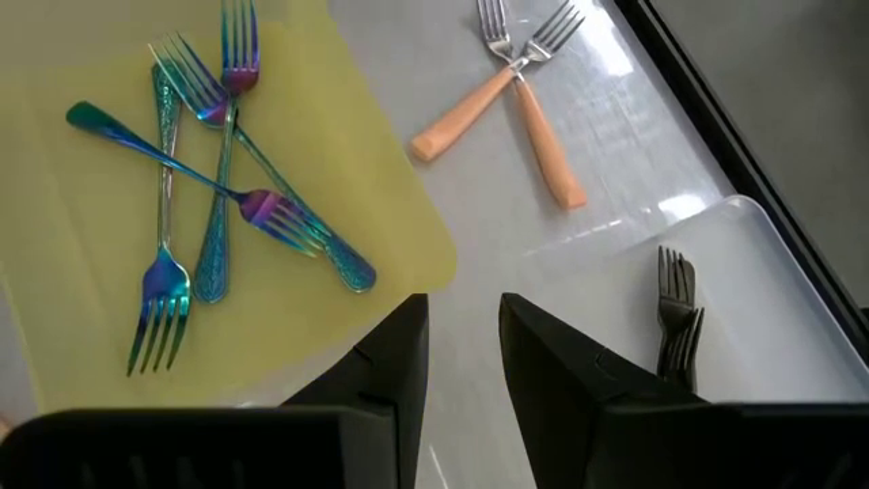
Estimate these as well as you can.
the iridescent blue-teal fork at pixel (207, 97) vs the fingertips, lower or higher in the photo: higher
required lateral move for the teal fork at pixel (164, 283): left
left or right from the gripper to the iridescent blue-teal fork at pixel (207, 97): left
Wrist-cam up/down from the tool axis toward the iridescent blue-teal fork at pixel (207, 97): up
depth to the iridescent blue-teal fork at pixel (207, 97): 11 inches
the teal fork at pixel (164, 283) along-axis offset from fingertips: 5 inches
